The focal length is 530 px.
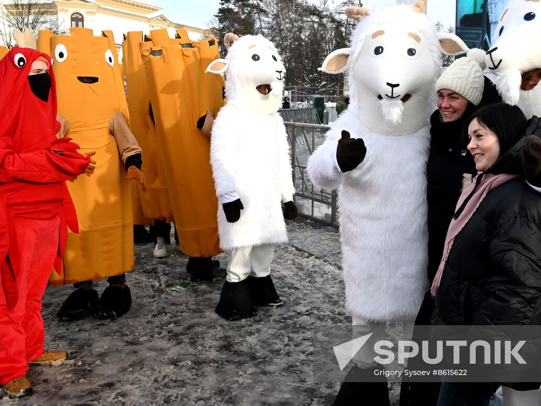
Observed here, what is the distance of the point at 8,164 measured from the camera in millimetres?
3009

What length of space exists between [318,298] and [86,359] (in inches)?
73.9

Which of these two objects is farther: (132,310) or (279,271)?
(279,271)

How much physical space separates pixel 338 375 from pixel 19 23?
3522cm

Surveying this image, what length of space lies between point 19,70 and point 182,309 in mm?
2188

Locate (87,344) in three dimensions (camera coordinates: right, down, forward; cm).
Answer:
(-129, 99, 379)

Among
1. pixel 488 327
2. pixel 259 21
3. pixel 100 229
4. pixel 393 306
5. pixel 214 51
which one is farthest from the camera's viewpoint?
pixel 259 21

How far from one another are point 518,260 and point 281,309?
2.73 m

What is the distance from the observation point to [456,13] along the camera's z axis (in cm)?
809

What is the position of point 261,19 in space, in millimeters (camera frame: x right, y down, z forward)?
(-641, -13676, 39210)

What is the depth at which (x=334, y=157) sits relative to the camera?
2.66 meters

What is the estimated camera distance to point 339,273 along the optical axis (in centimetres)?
507

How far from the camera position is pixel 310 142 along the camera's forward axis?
21.9ft

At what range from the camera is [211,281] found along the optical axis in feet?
16.5

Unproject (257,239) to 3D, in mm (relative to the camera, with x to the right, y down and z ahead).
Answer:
(-97, 282, 4073)

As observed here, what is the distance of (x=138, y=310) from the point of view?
4.39 m

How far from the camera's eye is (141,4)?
51.5 m

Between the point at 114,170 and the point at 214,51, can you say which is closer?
the point at 114,170

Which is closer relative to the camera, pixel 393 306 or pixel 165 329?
pixel 393 306

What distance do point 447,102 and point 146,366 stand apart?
2438mm

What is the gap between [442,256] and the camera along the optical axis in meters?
2.45

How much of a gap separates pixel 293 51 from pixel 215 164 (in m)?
32.0

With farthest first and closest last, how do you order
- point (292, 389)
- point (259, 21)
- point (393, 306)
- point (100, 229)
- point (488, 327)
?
point (259, 21) > point (100, 229) > point (292, 389) > point (393, 306) > point (488, 327)
